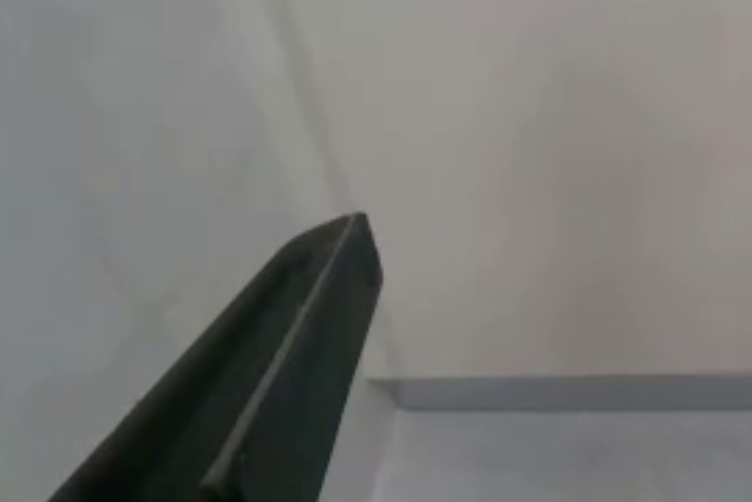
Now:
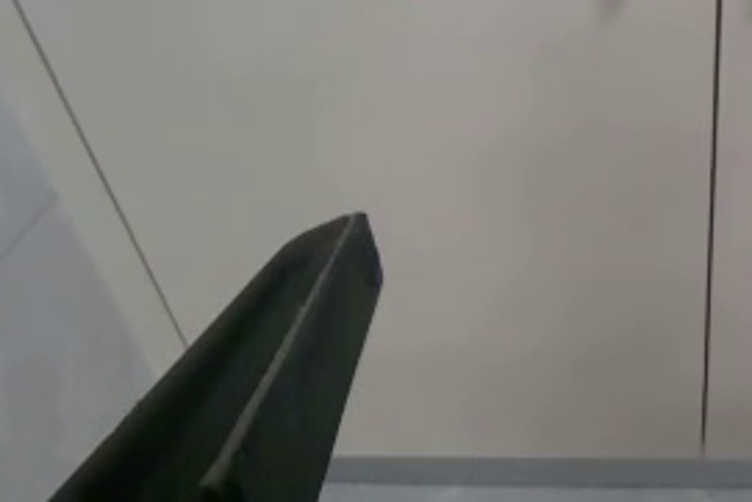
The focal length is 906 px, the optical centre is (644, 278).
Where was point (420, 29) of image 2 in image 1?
out of view
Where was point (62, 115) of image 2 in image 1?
[293, 45]
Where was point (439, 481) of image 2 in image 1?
[572, 405]
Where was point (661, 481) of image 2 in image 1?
out of view
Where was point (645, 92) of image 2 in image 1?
out of view
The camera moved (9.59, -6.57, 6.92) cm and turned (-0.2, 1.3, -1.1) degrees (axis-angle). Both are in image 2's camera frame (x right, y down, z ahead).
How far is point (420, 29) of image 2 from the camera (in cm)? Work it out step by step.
In image 1: out of view, so can't triangulate
Estimated depth ≈ 48.4 cm
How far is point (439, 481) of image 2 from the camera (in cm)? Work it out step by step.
In image 1: (572, 405)
Lens distortion: small
Without the rotation = (572, 405) rotated by (0.2, -1.3, 1.1) degrees = (549, 400)
Disparity in x = 549 − 439 = 110 px
Pixels from centre = 549 − 644 = -95 px
Depth = (focal length × move right − pixels from centre × move ahead) ÷ disparity = (906 × 9.59 − (-95) × 6.92) ÷ 110 = (8688.54 − (-657.4)) ÷ 110 = 9345.94 ÷ 110 = 85.0 cm
